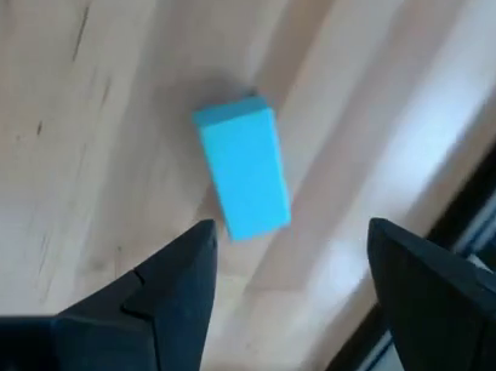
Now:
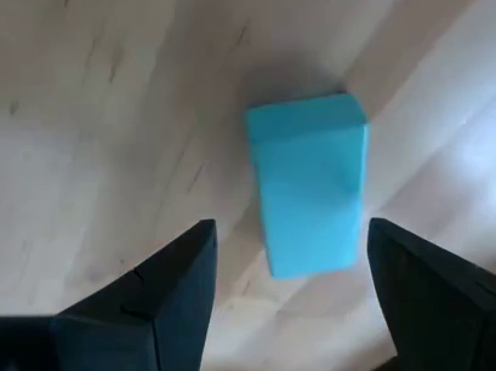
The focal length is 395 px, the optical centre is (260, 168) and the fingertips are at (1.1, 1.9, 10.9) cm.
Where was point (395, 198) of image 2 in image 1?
[311, 169]
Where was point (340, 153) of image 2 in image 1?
[261, 139]
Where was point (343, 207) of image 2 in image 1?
[272, 179]
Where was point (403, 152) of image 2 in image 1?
[307, 133]
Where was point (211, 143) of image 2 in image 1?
[173, 141]
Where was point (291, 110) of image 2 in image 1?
[223, 111]
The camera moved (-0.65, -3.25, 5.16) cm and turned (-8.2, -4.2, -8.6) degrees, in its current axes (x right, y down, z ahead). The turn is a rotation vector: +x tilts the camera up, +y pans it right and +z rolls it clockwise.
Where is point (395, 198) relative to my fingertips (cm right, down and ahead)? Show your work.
Match in image 1: (311, 169)
Lens distortion: small
Without the rotation = (311, 169) rotated by (8.2, 4.2, 8.6) degrees = (345, 122)
Shift in y = 122 − 198 = -76 px
Pixels from centre = 122 − 168 = -46 px
Depth = (focal length × move down − pixels from centre × move ahead) / shift = (395 × (-3.25) − (-46) × 5.16) / (-76) = (-1283.75 − (-237.36)) / (-76) = -1046.39 / (-76) = 13.8 cm
Right of the camera = (x − centre x) × depth / focal length = (395 − 260) × 13.8 / 395 = 4.7 cm
Down from the camera = (y − centre y) × depth / focal length = (198 − 168) × 13.8 / 395 = 1.0 cm
From the fingertips = (right, down, depth) − fingertips = (4.7, 1.0, 13.8) − (1.1, 1.9, 10.9) = (3.6, -0.9, 2.9) cm
Between the fingers? no
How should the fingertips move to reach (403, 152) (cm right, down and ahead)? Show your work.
Match in image 1: (307, 133)
Lens distortion: small
Without the rotation = (307, 133) rotated by (8.2, 4.2, 8.6) degrees = (347, 84)
Shift in y = 84 − 152 = -68 px
Pixels from centre = 84 − 168 = -84 px
Depth = (focal length × move down − pixels from centre × move ahead) / shift = (395 × (-3.25) − (-84) × 5.16) / (-68) = (-1283.75 − (-433.44)) / (-68) = -850.31 / (-68) = 12.5 cm
Right of the camera = (x − centre x) × depth / focal length = (403 − 260) × 12.5 / 395 = 4.5 cm
Down from the camera = (y − centre y) × depth / focal length = (152 − 168) × 12.5 / 395 = -0.5 cm
From the fingertips = (right, down, depth) − fingertips = (4.5, -0.5, 12.5) − (1.1, 1.9, 10.9) = (3.4, -2.4, 1.6) cm
Between the fingers? no
